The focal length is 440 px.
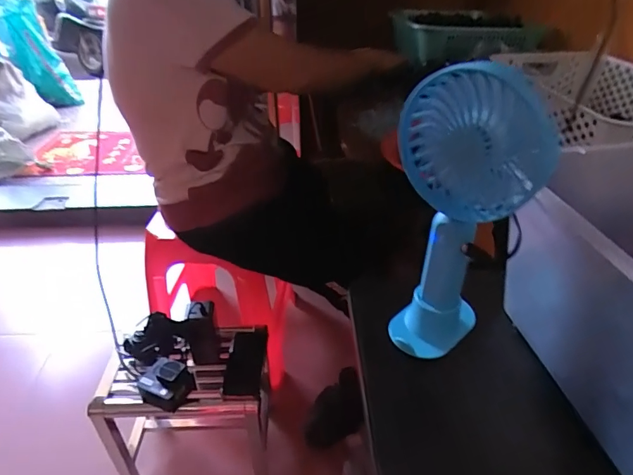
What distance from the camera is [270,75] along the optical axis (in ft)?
2.573

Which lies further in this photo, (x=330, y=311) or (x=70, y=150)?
(x=70, y=150)

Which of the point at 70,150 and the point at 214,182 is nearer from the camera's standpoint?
the point at 214,182

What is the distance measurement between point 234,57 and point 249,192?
25.5 cm

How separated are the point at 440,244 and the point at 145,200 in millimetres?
1876

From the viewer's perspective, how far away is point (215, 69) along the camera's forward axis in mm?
756

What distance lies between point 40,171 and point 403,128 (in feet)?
7.587

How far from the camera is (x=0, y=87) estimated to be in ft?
7.365

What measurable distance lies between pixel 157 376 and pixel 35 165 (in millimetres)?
1804

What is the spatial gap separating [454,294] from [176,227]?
683mm

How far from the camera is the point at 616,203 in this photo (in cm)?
51.8

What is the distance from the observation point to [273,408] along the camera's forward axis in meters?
1.089

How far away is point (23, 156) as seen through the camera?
2075mm

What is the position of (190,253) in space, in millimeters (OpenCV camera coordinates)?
(-289, 36, 1013)

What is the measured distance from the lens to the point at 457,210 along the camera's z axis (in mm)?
315

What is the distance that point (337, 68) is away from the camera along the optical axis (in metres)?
0.869

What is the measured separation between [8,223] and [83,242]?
30.3 cm

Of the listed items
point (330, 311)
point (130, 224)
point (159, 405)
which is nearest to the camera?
point (159, 405)

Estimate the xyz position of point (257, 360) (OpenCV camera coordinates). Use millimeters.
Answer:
(-119, 247, 890)

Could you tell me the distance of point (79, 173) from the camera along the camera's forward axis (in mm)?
2140

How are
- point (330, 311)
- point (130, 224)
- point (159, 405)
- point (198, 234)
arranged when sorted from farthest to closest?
point (130, 224) → point (330, 311) → point (198, 234) → point (159, 405)

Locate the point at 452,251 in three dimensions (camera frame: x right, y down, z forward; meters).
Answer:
(0.102, 0.010, 0.332)

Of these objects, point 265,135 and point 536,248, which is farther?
point 265,135
